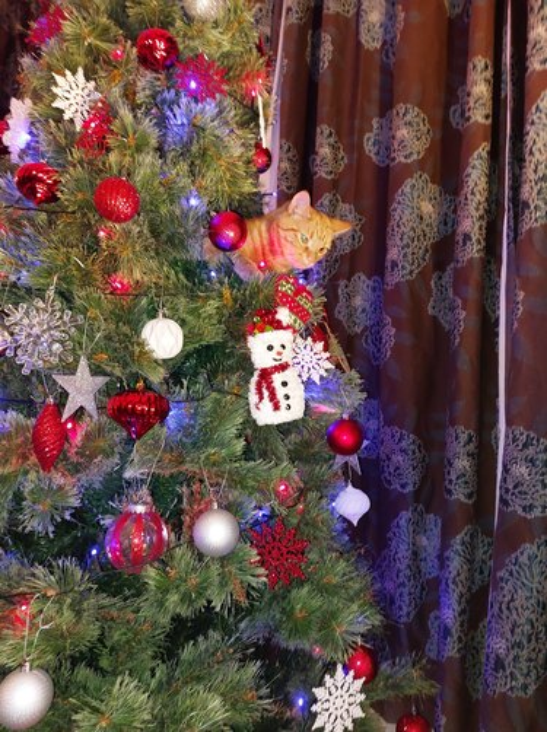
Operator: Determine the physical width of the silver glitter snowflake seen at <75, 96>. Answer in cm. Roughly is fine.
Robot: 8
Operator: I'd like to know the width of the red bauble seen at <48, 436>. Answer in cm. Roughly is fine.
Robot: 4
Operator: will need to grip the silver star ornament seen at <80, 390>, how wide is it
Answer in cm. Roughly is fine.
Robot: 8
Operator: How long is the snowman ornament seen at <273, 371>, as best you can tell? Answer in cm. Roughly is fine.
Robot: 16
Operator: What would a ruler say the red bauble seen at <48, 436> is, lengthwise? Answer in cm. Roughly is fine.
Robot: 9
